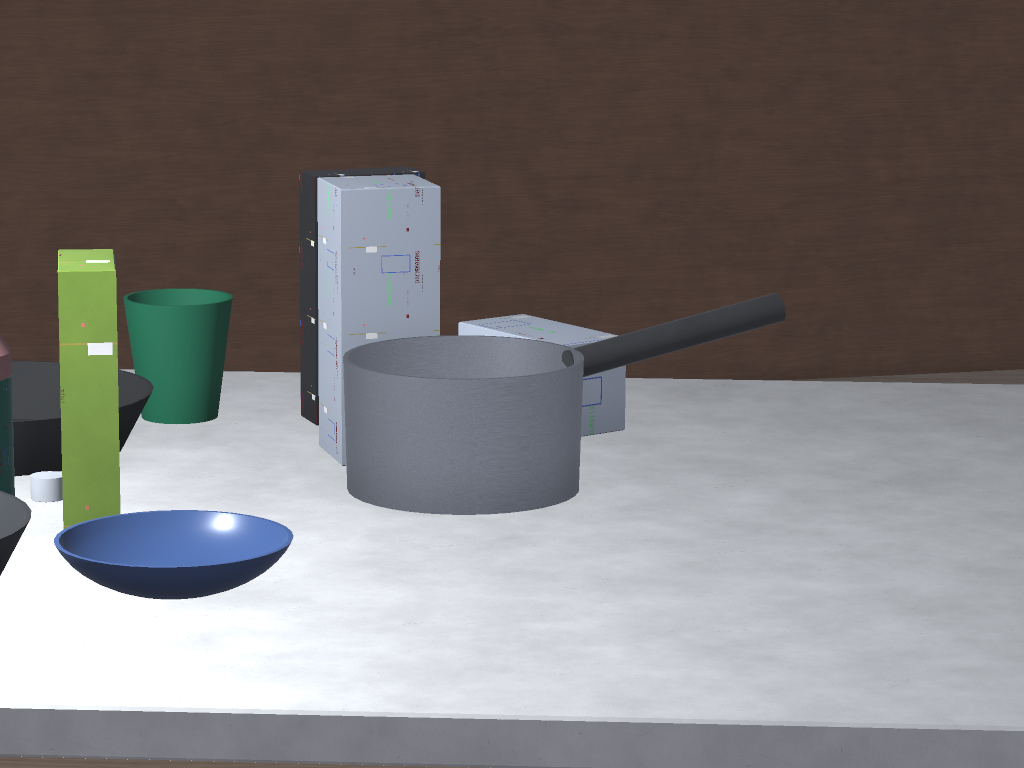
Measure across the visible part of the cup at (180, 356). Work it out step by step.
Physical span ~ 7.1 cm
Edges: (132, 356), (224, 356)
Apparent span = 224 - 132 = 92 px
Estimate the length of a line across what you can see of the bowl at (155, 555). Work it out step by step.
Physical span ~ 13.4 cm
Edges: (61, 555), (282, 555)
Apparent span = 282 - 61 = 221 px
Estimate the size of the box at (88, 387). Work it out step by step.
Physical span ~ 18.1 cm
Edges: (86, 249), (91, 519)
Apparent span = sqrt((91 - 86)**2 + (519 - 249)**2) = 270 px
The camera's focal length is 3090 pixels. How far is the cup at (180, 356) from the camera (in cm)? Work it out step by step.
Depth = focal length * physical span / apparent span = 3090 * 7.1 / 92 = 238.5 cm
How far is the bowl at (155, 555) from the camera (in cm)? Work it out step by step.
Depth = focal length * physical span / apparent span = 3090 * 13.4 / 221 = 187.4 cm
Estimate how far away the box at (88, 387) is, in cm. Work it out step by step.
Depth = focal length * physical span / apparent span = 3090 * 18.1 / 270 = 207.1 cm
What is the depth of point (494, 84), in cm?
578.0
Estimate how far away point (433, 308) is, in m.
2.261
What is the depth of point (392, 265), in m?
2.246
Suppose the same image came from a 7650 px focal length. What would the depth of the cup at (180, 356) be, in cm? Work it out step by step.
Depth = focal length * physical span / apparent span = 7650 * 7.1 / 92 = 590.4 cm
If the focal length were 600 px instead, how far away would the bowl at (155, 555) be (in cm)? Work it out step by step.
Depth = focal length * physical span / apparent span = 600 * 13.4 / 221 = 36.4 cm
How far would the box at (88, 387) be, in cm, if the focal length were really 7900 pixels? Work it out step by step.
Depth = focal length * physical span / apparent span = 7900 * 18.1 / 270 = 529.6 cm
